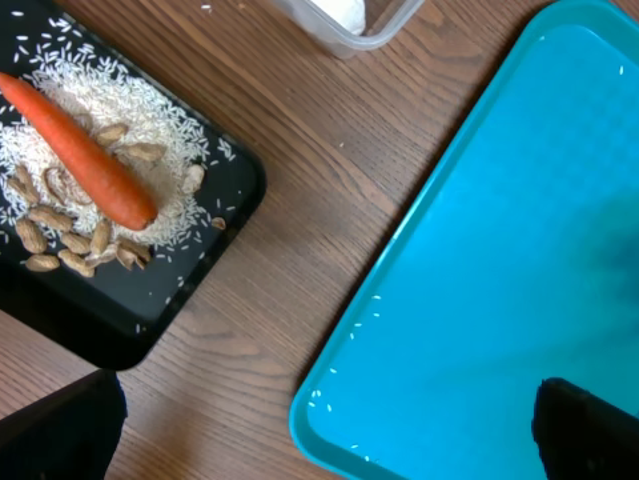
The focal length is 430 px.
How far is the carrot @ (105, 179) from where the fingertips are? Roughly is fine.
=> 0.24 meters
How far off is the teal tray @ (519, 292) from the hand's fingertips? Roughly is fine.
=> 0.30 meters
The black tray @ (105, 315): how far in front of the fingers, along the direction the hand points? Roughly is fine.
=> 0.20 meters
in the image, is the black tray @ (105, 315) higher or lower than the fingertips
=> higher
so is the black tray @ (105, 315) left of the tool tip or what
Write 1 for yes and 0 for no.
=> 1
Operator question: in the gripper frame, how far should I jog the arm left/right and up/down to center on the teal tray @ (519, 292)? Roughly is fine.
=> right 0.15 meters, down 0.12 meters
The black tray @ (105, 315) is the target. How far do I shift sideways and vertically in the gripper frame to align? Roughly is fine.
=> left 0.17 meters, down 0.12 meters
